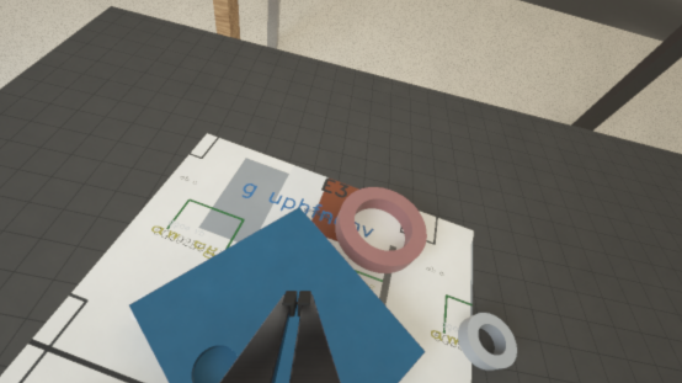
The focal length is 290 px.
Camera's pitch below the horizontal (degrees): 50
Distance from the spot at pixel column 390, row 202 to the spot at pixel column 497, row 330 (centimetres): 19.0
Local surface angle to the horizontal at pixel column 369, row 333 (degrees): 0
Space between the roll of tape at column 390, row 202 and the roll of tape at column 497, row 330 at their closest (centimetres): 8.6
